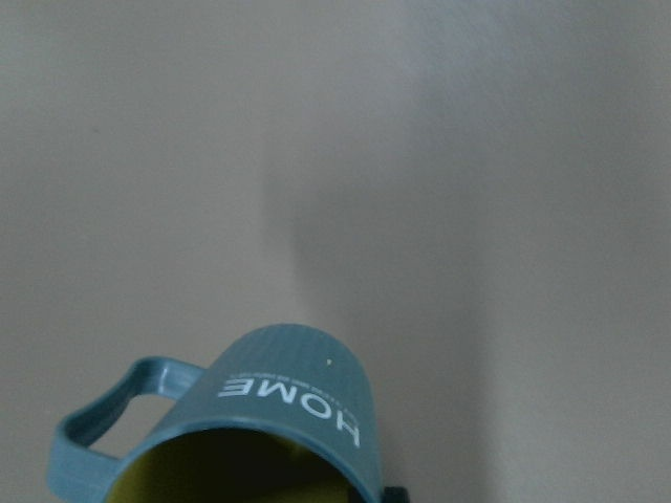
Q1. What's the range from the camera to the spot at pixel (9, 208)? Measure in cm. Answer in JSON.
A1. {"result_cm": 44.3}

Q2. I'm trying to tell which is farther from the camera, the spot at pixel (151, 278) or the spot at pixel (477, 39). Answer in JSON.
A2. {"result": "spot at pixel (151, 278)"}

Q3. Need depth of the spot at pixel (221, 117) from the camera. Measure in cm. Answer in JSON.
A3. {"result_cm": 39.0}

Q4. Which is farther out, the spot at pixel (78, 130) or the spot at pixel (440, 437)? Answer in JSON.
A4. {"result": "spot at pixel (78, 130)"}

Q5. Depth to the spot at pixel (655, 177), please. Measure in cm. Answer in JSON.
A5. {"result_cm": 30.7}

